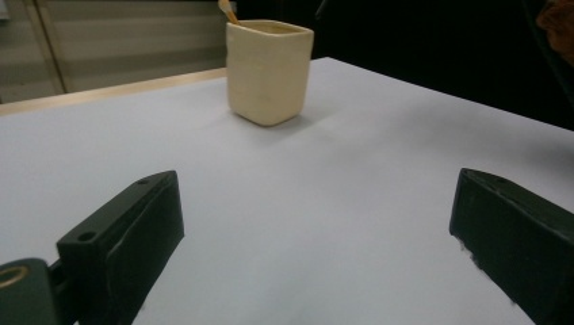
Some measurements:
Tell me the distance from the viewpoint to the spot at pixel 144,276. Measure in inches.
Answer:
2.7 in
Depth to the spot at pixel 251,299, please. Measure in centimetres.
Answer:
17.6 cm
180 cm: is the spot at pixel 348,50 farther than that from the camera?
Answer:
no
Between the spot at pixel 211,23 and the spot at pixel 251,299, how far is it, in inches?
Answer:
68.8 in
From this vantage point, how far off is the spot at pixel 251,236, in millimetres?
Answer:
217 mm
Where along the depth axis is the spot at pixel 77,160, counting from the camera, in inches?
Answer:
10.7 in
